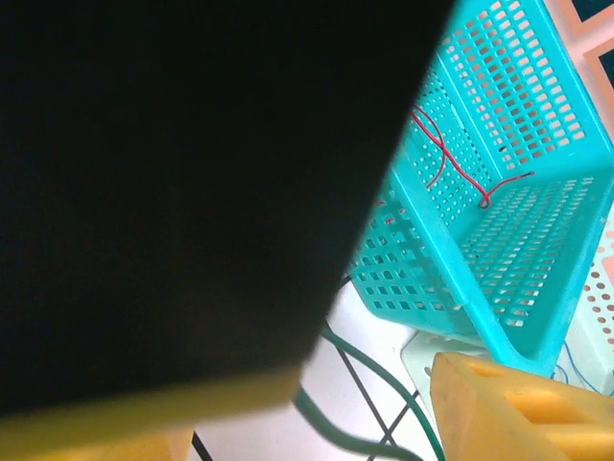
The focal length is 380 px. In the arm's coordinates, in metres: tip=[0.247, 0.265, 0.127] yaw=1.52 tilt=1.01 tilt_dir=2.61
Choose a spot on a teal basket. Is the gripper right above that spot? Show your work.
Teal basket: at (491, 278)
Spot straight below the gripper: (170, 382)
Error right in the picture ≈ 0.197 m
Error up in the picture ≈ 0.066 m
Picture right, in the arm's axes = (cos(yaw), sin(yaw)) = (cos(1.52), sin(1.52)) = (0.051, 0.999)
Picture up, in the arm's axes = (-sin(yaw), cos(yaw)) = (-0.999, 0.051)
Move = error right × picture right + error up × picture up = 0.197 × (0.051, 0.999) + 0.066 × (-0.999, 0.051) = (-0.056, 0.200) m
Goal = tip + move = (0.247, 0.265) + (-0.056, 0.200) = (0.191, 0.465) m
Length of the move = √((-0.056)² + 0.200²) = 0.208 m
Lined up (within 0.02 m)? 0.208 ≥ 0.02, so no
